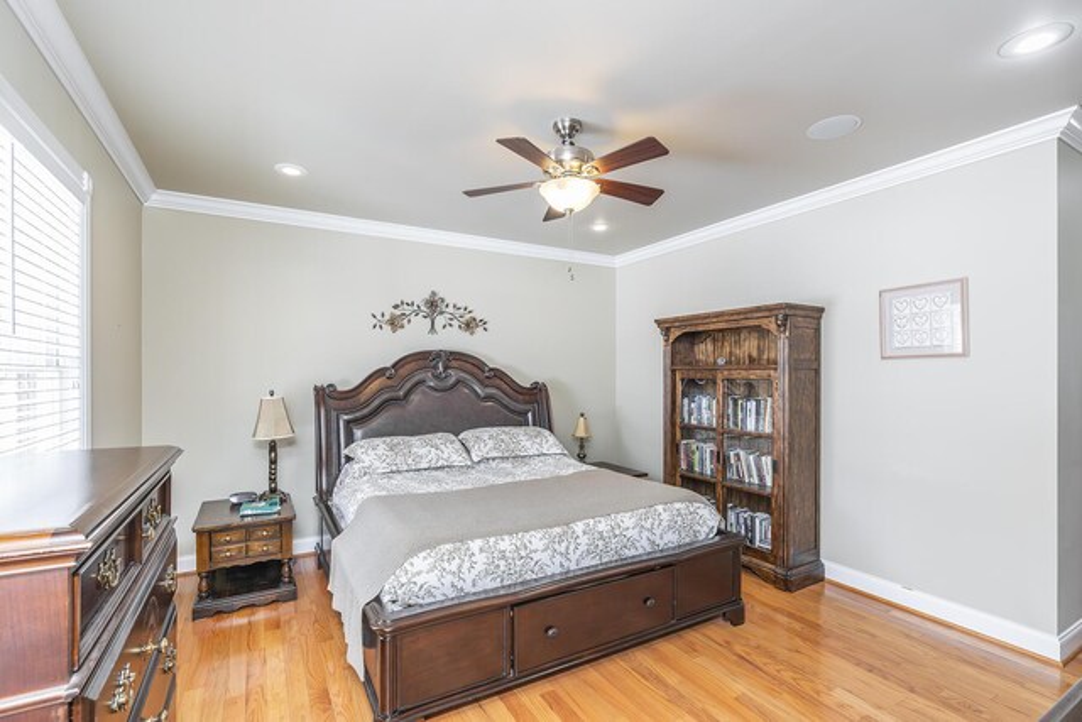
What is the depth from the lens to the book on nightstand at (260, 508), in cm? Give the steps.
Edge pixels: (238, 512), (281, 504)
Actual size across the view ≈ 27.3 cm
Size in the image = √((281 − 238)² + (512 − 504)²) = 44 px
Focal length ≈ 530 px
Depth = focal length × actual size / size in the image = 530 × 27.3 / 44 = 328.8 cm
